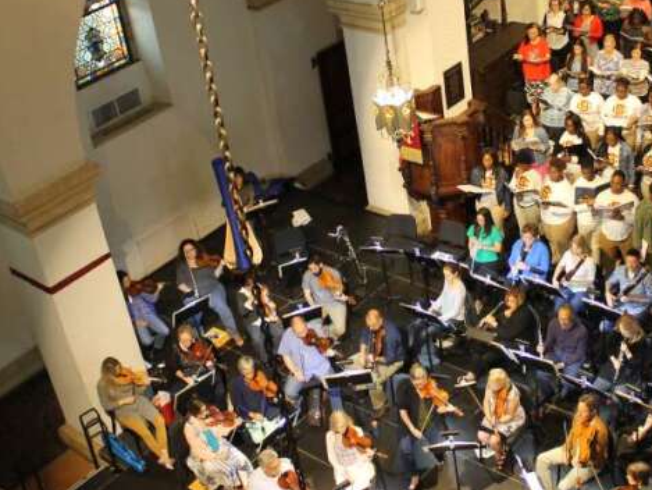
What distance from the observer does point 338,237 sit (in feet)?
47.9

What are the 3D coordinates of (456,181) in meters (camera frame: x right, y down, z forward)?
(1.59, -0.77, 14.05)

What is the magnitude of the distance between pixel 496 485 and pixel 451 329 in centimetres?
198

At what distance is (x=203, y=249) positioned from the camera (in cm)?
1395

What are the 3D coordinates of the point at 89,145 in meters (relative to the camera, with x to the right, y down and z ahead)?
(-2.72, -1.15, 13.62)

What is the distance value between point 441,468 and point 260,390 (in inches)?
72.5

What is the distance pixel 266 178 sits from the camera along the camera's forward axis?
15792 millimetres

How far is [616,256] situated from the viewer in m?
12.5

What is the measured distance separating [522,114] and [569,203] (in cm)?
282

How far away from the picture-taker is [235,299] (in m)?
13.6

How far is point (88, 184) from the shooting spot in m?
10.7

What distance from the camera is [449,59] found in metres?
14.5

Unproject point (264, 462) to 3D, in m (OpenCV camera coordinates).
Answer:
(-0.50, 1.80, 9.74)

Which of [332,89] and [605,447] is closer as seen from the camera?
[605,447]

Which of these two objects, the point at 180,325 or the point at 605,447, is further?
the point at 180,325

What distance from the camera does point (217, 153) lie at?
1516cm

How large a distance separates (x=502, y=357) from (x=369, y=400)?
4.77 feet

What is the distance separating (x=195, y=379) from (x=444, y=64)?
524 cm

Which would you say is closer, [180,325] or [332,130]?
[180,325]

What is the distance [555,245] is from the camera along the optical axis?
1300cm

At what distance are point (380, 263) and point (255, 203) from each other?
5.64 ft

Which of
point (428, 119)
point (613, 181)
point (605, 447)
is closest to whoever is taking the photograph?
point (605, 447)

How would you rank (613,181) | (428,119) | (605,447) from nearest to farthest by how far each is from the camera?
(605,447)
(613,181)
(428,119)
